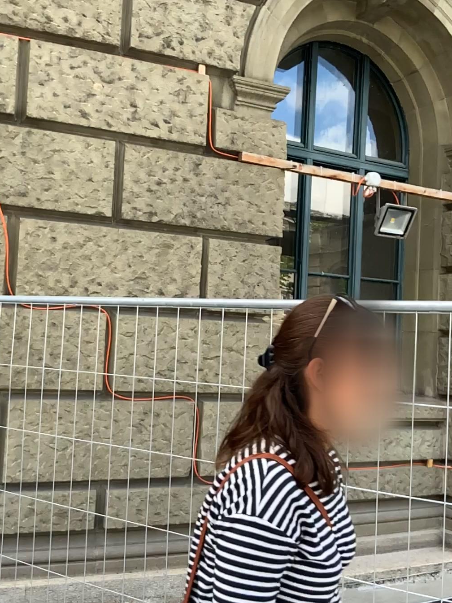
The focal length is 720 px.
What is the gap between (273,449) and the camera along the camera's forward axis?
1.27 meters

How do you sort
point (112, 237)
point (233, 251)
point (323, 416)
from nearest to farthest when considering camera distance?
point (323, 416) < point (112, 237) < point (233, 251)

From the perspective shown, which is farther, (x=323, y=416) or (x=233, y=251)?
(x=233, y=251)

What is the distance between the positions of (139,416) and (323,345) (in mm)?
3006

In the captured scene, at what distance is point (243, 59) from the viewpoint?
460cm

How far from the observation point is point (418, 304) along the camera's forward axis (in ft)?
7.29

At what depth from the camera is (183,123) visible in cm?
440

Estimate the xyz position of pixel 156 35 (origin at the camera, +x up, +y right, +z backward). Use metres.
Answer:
(1.60, -0.42, -4.35)

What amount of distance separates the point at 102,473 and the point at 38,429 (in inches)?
17.8

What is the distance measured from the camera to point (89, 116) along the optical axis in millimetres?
4170

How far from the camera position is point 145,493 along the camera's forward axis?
416 centimetres

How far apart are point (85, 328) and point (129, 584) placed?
1475mm

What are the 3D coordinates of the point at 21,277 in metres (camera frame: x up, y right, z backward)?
(0.13, -1.14, -4.00)

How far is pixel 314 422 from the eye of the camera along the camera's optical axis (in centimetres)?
132

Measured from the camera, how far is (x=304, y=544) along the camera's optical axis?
1.28 meters

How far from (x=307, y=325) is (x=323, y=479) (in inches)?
11.3

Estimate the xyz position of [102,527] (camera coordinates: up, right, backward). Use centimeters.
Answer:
(-129, -71, -409)

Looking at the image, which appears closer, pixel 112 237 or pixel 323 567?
pixel 323 567

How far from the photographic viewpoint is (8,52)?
4.02 metres

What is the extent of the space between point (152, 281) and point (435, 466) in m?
2.41

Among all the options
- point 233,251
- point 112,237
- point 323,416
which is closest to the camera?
point 323,416

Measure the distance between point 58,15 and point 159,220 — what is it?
1299mm
